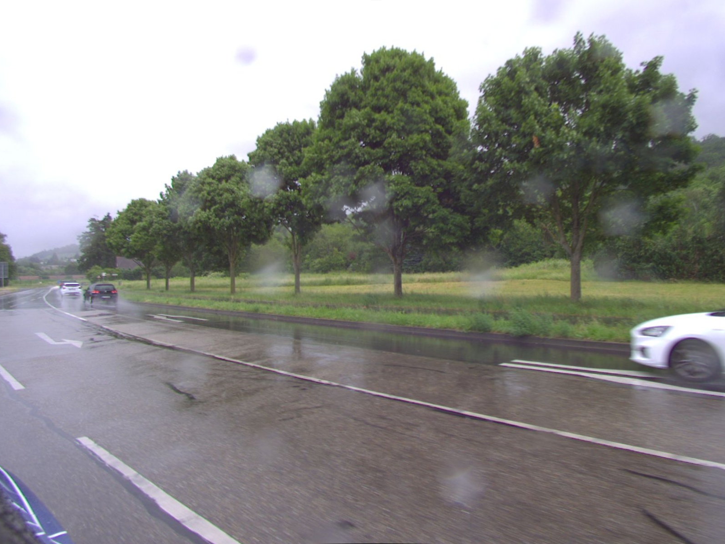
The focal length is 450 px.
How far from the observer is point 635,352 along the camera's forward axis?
9.52m

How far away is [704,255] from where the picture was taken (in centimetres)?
3758

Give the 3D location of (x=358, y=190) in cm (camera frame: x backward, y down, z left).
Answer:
(-2118, -372, 21)

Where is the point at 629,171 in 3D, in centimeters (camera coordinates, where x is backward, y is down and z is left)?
(-1622, -357, -978)

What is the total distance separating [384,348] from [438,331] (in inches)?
87.6

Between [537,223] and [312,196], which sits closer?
[537,223]

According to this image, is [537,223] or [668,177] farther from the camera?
[537,223]

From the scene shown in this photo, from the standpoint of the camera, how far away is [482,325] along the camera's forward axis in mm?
12250

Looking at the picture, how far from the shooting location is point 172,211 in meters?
43.5

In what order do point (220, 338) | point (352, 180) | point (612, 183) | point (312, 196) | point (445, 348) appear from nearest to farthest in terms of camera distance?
point (220, 338) < point (445, 348) < point (612, 183) < point (352, 180) < point (312, 196)

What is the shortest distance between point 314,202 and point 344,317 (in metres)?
8.87

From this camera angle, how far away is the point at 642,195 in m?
18.2

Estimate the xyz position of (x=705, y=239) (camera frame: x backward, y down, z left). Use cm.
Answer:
(-3759, -270, -2928)

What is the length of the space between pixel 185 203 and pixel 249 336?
35.4m

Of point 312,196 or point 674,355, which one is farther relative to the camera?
point 312,196

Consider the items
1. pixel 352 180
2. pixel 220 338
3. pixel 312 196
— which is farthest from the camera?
pixel 312 196

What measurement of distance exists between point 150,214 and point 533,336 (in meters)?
50.6

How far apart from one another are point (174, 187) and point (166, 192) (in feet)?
2.88

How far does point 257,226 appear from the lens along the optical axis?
35.8m

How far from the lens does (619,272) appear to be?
40.3 metres

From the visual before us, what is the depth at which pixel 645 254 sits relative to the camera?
40.3 meters

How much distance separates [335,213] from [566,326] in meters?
16.8

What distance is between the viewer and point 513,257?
74044 mm
